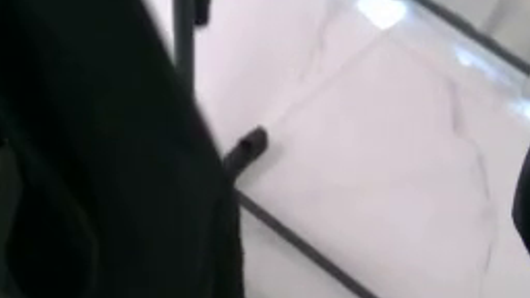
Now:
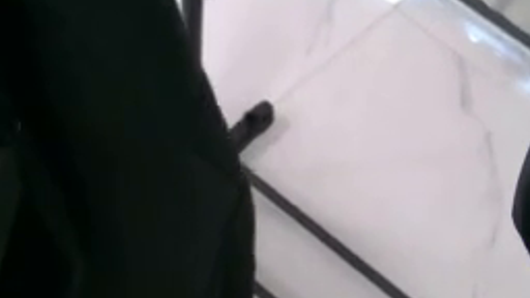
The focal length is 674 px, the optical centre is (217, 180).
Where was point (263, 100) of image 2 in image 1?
[258, 126]
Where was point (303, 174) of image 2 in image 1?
[298, 199]
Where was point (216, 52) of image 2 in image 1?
[210, 82]
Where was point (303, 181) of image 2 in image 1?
[298, 205]
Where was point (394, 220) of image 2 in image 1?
[389, 242]
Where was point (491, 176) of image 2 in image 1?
[484, 198]
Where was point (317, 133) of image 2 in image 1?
[312, 158]
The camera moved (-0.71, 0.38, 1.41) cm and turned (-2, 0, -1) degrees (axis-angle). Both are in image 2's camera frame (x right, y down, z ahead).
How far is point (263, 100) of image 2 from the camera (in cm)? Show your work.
Match in image 1: (258, 126)
Lens distortion: small
Without the rotation = (258, 126) rotated by (2, 0, 1) degrees = (259, 103)
Disparity in x = 259 − 263 = -4 px, too small to triangulate
Estimated depth ≈ 124.3 cm
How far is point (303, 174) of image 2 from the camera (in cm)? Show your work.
Match in image 1: (298, 199)
Lens distortion: small
Without the rotation = (298, 199) rotated by (2, 0, 1) degrees = (298, 177)
Disparity in x = 298 − 303 = -5 px, too small to triangulate
Estimated depth ≈ 117.0 cm
